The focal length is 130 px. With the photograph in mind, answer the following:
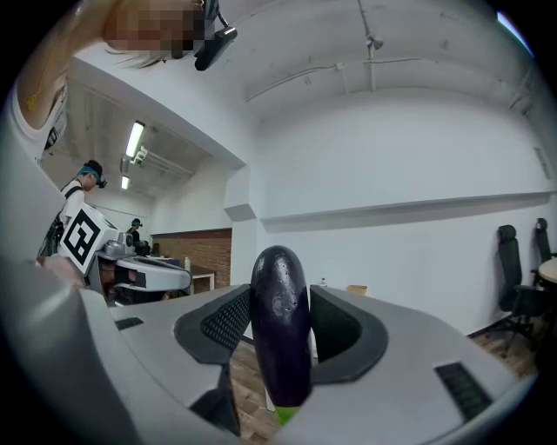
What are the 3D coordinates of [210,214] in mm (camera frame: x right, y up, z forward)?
(-1192, 129, 2078)

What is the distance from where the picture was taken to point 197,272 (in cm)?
180.0

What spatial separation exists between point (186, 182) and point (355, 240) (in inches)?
151.05

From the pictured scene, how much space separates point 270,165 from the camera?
5.163 feet

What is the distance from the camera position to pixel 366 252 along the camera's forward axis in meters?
1.04

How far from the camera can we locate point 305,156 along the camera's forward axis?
1359mm

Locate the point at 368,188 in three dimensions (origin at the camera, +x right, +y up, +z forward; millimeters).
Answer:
(770, 294, 1000)

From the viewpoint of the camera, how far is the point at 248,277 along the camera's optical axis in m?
1.38

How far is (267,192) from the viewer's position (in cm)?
150.7

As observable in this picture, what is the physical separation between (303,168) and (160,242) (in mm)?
5318

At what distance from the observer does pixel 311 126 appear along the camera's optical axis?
140.4 centimetres

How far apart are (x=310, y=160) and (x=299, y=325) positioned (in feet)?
4.85

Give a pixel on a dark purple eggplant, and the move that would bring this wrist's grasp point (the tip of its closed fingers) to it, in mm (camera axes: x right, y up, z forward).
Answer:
[280, 330], offset (7, -28, -26)

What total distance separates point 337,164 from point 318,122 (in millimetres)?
698

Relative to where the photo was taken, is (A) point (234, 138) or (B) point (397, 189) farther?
(A) point (234, 138)

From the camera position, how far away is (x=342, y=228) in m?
1.19

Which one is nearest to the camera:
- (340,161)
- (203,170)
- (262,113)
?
(340,161)

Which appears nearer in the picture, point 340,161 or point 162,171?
point 340,161
